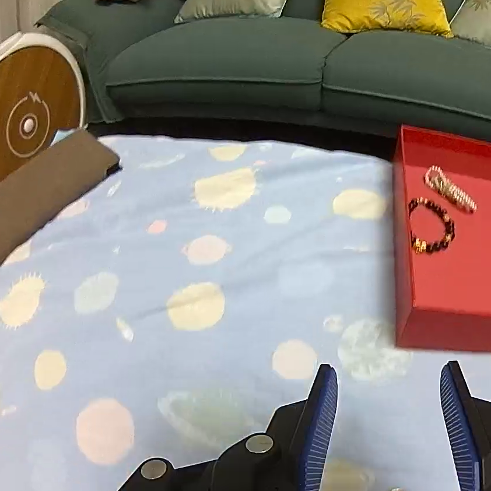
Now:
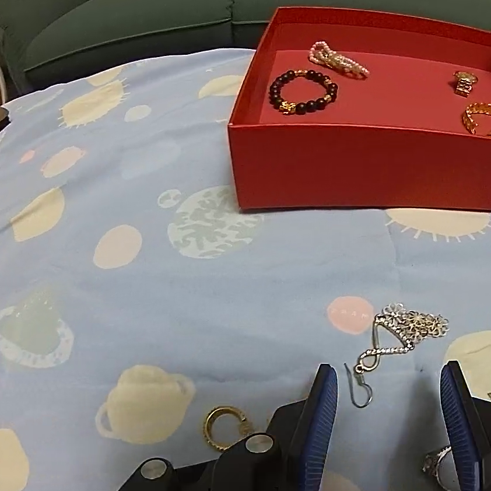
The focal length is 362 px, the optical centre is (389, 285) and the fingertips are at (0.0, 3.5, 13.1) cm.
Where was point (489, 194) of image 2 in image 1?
out of view
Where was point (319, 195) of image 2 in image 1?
[456, 345]
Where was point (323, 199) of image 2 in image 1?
[455, 344]
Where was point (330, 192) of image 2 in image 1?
[464, 345]
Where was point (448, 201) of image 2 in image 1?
out of view
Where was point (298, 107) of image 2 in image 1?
[428, 246]
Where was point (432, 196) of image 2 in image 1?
out of view
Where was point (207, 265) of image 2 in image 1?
[377, 389]
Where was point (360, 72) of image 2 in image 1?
[469, 206]
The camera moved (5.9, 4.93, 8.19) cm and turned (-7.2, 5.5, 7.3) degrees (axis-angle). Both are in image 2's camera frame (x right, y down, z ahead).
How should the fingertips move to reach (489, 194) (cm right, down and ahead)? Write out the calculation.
In image 1: out of view, so can't triangulate
Depth by eye ≈ 18.7 cm
Right of the camera ≈ 5.4 cm
Down from the camera ≈ -4.9 cm
Offset = (right, down, depth) - fingertips = (5.4, -4.9, 18.7) - (0.0, 3.5, 13.1) = (5.4, -8.4, 5.6) cm
Between the fingers? no
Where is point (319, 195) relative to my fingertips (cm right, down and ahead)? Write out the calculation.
In image 1: (456, 345)
Lens distortion: small
Without the rotation = (456, 345) rotated by (7.2, -5.5, -7.3) degrees = (424, 292)
Disparity in x = 424 - 319 = 105 px
Pixels from centre = 424 - 389 = 35 px
Depth = (focal length · move right - pixels from centre · move ahead) / disparity = (362 · 5.9 - 35 · 8.19) / 105 = (2135.8 - 286.65) / 105 = 1849.15 / 105 = 17.6 cm
Right of the camera ≈ -3.6 cm
Down from the camera ≈ -4.6 cm
Offset = (right, down, depth) - fingertips = (-3.6, -4.6, 17.6) - (0.0, 3.5, 13.1) = (-3.6, -8.1, 4.5) cm
Between the fingers? no
